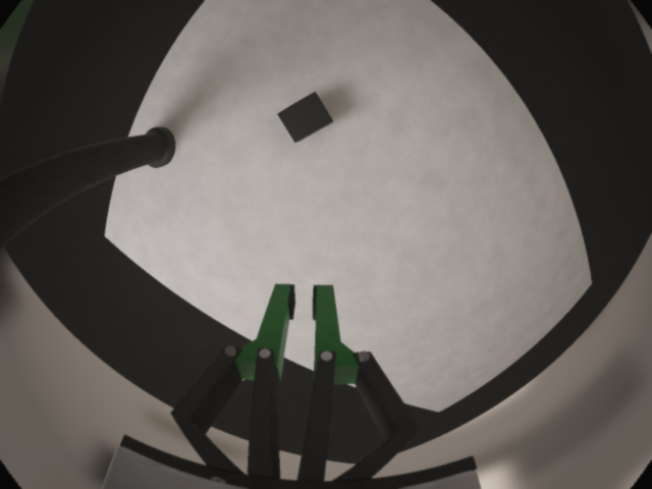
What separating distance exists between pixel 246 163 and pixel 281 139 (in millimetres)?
84

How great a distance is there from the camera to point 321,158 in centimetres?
43.0

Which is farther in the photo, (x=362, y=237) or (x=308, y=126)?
(x=362, y=237)

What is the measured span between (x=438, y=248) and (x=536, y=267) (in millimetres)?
378

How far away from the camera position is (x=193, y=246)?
1.691 ft

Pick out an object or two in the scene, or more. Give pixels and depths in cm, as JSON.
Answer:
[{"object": "box", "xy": [305, 117], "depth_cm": 33.9}]

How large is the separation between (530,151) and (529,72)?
1.299 m

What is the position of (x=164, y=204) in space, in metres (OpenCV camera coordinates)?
(-0.372, -0.093, 0.469)

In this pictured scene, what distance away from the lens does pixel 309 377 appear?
81.15 inches

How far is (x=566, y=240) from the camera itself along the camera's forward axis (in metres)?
0.488

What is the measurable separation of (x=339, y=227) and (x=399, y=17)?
448mm

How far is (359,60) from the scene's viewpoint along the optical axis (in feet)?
1.131

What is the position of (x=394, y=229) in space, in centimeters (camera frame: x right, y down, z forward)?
(14.3, -3.1, 49.0)

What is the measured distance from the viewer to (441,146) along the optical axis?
1.343 ft

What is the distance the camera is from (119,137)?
110.6 cm

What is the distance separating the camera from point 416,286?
554 millimetres

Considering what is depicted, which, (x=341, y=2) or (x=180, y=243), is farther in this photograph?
(x=180, y=243)

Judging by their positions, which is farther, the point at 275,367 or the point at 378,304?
the point at 378,304
